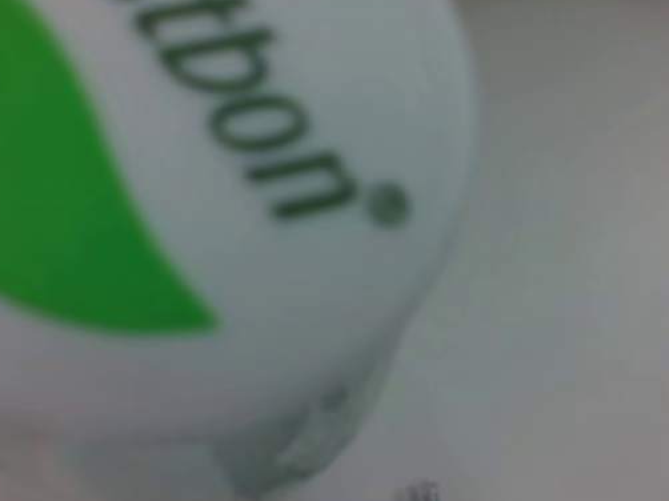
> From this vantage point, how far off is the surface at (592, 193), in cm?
23.8 cm
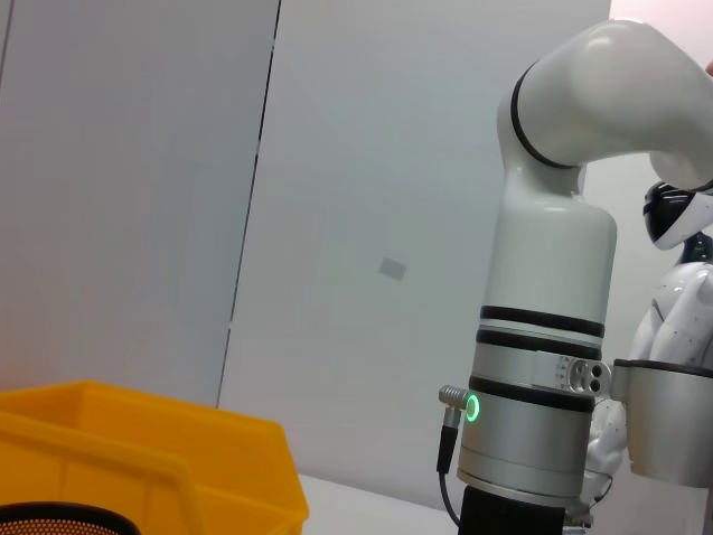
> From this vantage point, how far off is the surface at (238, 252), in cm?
87.1 cm
